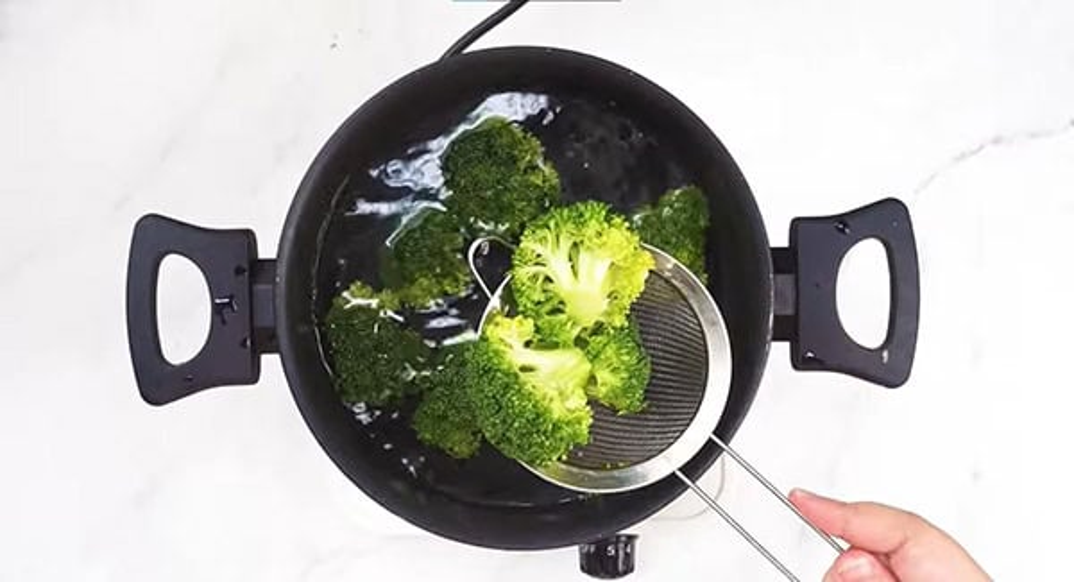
Input: the depth at the pot handle at (820, 292)?
Output: 111.7 centimeters
Input: Give me the width of the pot handle at (820, 292), please.
Output: 7.4 centimeters
Input: How wide must the gripper open to fit around the broccoli floret at (528, 393)?
Output: 5.7 centimeters
Input: The broccoli floret at (528, 393) from the black pot at (589, 160), distance?
Output: 15.9 centimeters
